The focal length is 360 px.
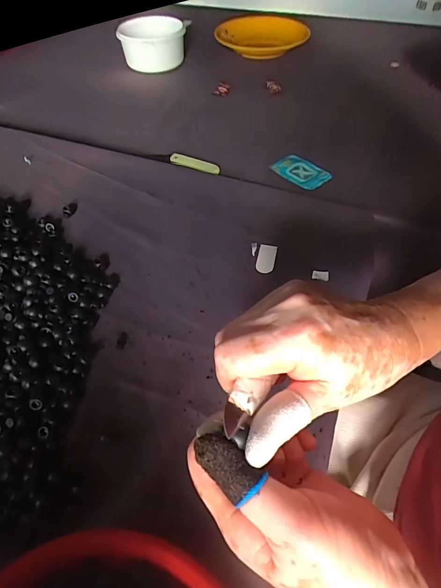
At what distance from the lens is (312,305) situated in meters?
0.196

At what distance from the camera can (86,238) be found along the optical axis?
0.500m

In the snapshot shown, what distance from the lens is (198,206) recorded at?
0.544m

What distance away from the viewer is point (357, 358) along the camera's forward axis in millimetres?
191

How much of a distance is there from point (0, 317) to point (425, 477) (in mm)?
443

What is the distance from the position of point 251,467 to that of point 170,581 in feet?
0.564

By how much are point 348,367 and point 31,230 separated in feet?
1.532

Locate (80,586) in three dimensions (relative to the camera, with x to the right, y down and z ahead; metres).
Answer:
(-0.102, 0.213, 0.261)

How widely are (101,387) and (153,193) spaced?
1.034 feet

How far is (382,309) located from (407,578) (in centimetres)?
13.6

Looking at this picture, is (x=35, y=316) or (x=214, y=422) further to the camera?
(x=35, y=316)

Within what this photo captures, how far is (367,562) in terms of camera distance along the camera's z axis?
0.150m

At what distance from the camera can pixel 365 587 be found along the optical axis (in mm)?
147

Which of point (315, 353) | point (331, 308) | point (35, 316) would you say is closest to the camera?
point (315, 353)

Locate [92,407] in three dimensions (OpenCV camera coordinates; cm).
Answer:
(-12.7, 11.3, 35.7)

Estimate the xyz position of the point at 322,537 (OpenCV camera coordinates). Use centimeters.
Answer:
(4.3, 10.2, 15.1)

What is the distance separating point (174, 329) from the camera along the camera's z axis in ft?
1.356

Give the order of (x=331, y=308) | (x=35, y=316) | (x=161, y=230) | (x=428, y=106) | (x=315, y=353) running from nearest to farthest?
(x=315, y=353) → (x=331, y=308) → (x=35, y=316) → (x=161, y=230) → (x=428, y=106)

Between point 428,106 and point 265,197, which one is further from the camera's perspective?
point 428,106

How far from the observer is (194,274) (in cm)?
45.9

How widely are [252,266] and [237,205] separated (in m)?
0.124

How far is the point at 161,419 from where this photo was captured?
0.351 m

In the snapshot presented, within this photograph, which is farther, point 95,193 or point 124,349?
point 95,193
